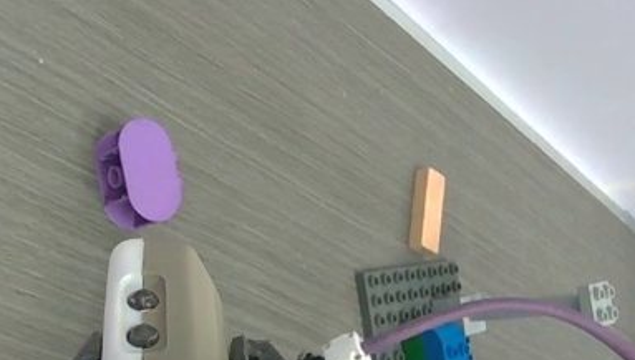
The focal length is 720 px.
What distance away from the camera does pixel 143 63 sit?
479mm

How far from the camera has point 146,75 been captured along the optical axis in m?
0.478

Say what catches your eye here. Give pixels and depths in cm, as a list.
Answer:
- grey-white remote control [159, 299]: 11.6 cm

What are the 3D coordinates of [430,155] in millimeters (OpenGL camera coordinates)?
(101, 21, -698)

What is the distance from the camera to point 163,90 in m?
0.486

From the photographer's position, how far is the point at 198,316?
0.376ft

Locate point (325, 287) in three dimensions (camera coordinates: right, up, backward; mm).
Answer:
(5, -84, -557)

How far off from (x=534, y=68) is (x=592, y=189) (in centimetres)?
21.6

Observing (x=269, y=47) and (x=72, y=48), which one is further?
(x=269, y=47)

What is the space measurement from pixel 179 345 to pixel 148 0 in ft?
1.394

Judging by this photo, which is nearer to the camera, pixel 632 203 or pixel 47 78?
pixel 47 78

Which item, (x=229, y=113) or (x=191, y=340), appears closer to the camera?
(x=191, y=340)

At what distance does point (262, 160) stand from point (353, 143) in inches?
4.23

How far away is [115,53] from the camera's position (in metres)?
0.464

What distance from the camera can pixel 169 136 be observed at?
0.482m

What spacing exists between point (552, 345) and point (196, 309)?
736 millimetres

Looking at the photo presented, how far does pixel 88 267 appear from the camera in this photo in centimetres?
41.4

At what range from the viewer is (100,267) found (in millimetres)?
419
